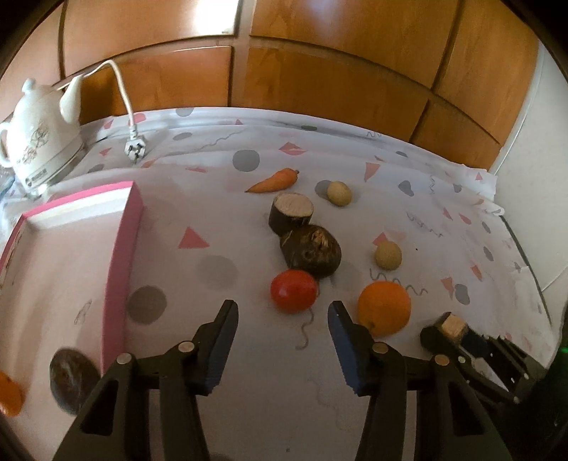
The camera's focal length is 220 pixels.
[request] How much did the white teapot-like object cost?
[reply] The photo doesn't show what it cost.
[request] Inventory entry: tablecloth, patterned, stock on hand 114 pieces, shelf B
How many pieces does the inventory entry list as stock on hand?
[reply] 114 pieces
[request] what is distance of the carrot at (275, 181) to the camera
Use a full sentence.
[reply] Judging by eye, the carrot at (275, 181) is 0.215m from the camera.
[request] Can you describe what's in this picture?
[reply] A black gripper reaches over a patterned tablecloth with several small round and vegetable-like items on it, next to a pink-rimmed container and a white teapot-like object.
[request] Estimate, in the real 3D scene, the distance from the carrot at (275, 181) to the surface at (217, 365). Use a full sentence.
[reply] distance from the carrot at (275, 181) to the surface at (217, 365) is roughly 0.182m
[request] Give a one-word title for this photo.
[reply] Tabletop
